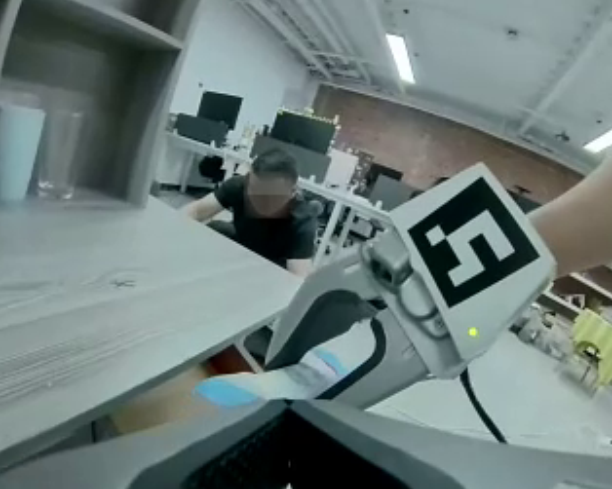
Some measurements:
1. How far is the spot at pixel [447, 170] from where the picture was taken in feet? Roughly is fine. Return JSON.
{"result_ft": 14}
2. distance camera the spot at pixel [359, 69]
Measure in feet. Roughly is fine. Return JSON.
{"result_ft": 15}
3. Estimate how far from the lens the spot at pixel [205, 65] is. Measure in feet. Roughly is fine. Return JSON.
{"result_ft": 11}
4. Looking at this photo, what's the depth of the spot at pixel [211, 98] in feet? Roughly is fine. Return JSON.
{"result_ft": 10}
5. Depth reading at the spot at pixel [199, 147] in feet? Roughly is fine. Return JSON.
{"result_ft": 10}
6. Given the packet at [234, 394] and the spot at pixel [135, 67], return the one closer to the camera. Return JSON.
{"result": "packet at [234, 394]"}
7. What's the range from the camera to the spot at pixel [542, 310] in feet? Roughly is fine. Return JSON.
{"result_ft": 11}
